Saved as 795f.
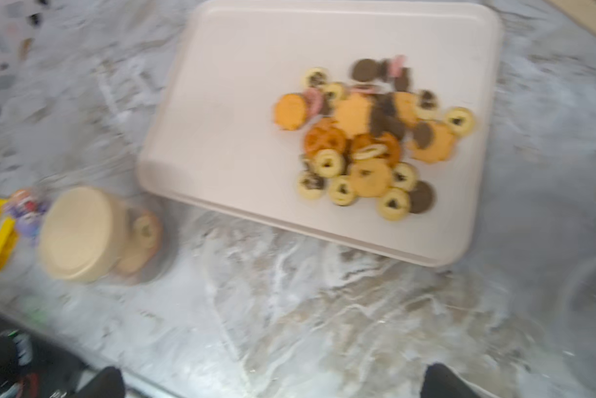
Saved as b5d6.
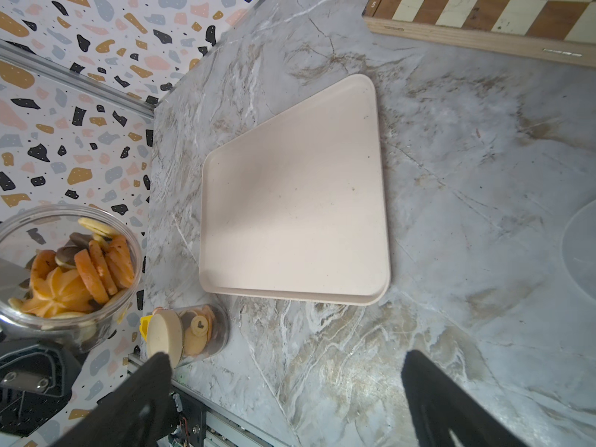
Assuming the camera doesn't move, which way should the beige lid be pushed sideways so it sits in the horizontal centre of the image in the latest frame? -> Right
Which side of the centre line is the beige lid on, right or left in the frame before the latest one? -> Left
